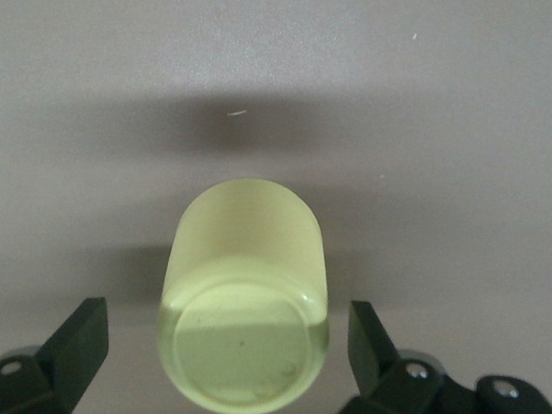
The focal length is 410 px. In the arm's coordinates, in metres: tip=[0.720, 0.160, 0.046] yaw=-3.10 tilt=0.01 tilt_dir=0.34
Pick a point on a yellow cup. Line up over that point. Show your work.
Yellow cup: pixel (243, 313)
Where the gripper would land: (232, 310)
Error right in the picture ≈ 0.007 m
Error up in the picture ≈ 0.018 m
Picture right, in the arm's axes = (cos(yaw), sin(yaw)) = (cos(-3.10), sin(-3.10)) = (-0.999, -0.042)
Picture up, in the arm's axes = (-sin(yaw), cos(yaw)) = (0.042, -0.999)
Move = error right · picture right + error up · picture up = 0.007 · (-0.999, -0.042) + 0.018 · (0.042, -0.999) = (-0.006, -0.018) m
New position = tip + move = (0.720, 0.160) + (-0.006, -0.018) = (0.714, 0.142) m
Length of the move = √((-0.006)² + (-0.018)²) = 0.019 m
Lined up before moving (within 0.02 m)? 0.019 < 0.02, so yes
